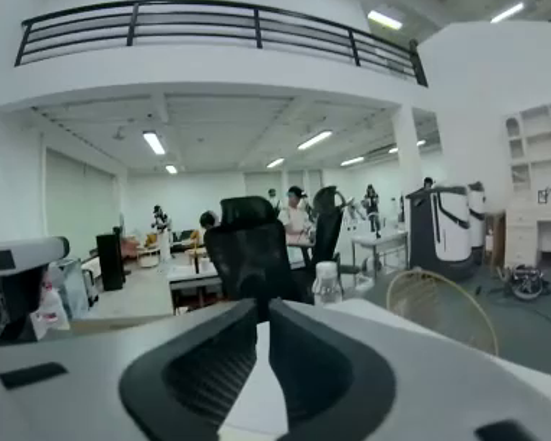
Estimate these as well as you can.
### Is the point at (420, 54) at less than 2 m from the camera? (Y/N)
N

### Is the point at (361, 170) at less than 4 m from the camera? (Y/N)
N

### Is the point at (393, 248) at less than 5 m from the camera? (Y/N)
Y

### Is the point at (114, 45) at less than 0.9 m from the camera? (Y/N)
N

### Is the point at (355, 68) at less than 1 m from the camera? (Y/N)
N

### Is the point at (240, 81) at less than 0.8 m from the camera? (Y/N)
N

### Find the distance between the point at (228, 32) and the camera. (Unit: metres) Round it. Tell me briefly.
The camera depth at the point at (228, 32) is 2.1 m.

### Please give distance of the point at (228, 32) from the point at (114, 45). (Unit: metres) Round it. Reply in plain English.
Straight-line distance, the point at (228, 32) to the point at (114, 45): 1.4 m.

